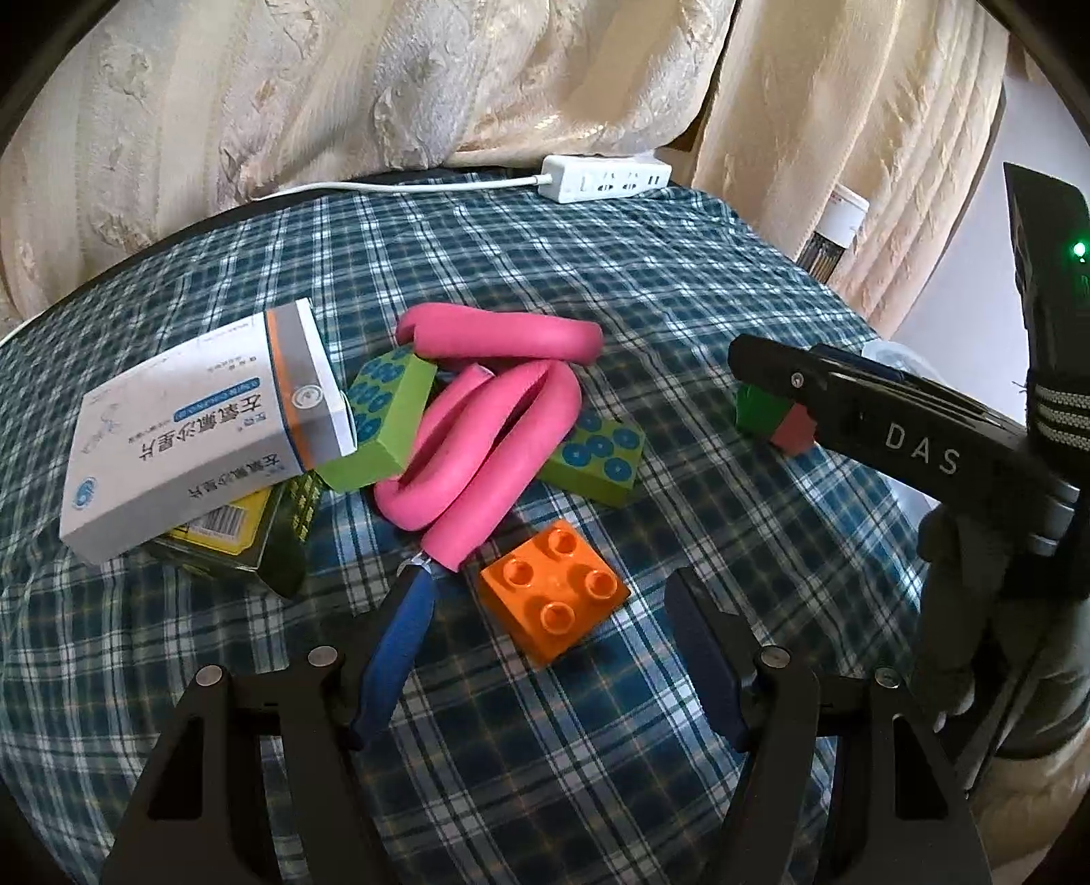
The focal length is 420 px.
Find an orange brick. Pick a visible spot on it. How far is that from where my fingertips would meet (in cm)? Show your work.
Where the fingertips would meet: at (546, 571), depth ≈ 13.1 cm
Orange brick: at (550, 591), depth ≈ 11.2 cm
Ahead = object depth - fingertip depth = 11.2 - 13.1 = -1.9 cm
Right of the fingertips ≈ 0.1 cm
Down from the fingertips ≈ 0.1 cm
Total distance = √(ahead² + right² + down²) = √((-1.9)² + 0.1² + 0.1²) = 1.9 cm
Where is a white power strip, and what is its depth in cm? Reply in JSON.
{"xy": [577, 180], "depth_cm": 32.9}
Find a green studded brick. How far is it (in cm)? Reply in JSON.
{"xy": [387, 395], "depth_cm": 12.9}
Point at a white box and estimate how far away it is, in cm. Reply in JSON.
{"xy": [244, 407], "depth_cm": 9.0}
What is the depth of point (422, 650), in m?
0.112
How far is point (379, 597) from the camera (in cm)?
11.9
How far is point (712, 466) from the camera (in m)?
0.174
